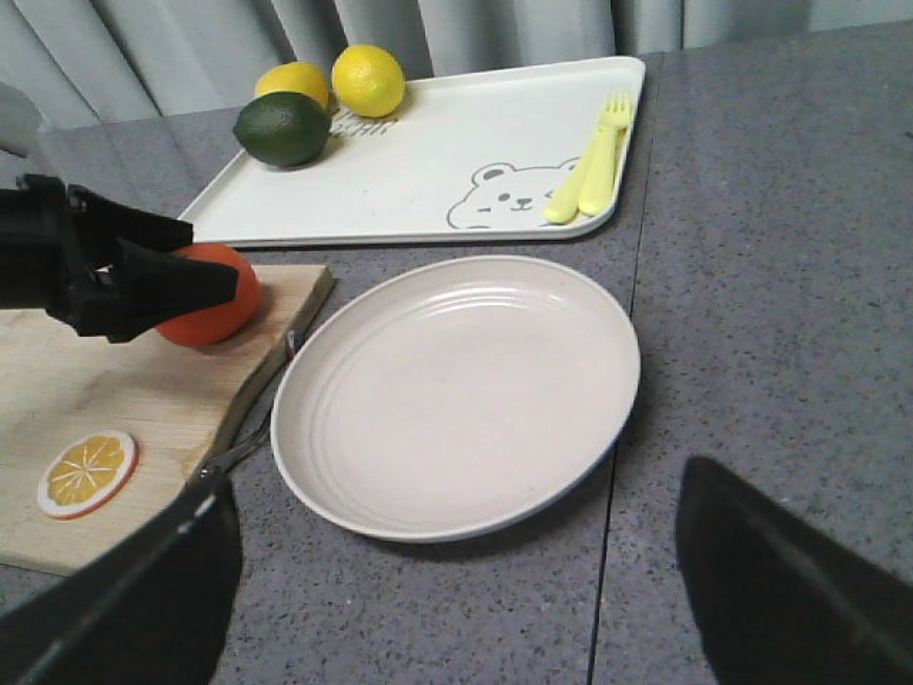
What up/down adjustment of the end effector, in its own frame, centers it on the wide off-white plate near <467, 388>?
Down by 9.8 centimetres.
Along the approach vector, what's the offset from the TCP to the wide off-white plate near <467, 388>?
25.4 centimetres.
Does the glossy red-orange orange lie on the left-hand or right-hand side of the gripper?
Left.
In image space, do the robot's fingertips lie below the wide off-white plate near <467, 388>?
Yes.
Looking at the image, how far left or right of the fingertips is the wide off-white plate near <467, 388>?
Right by 0.6 centimetres.
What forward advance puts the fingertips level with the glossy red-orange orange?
31.8 centimetres.
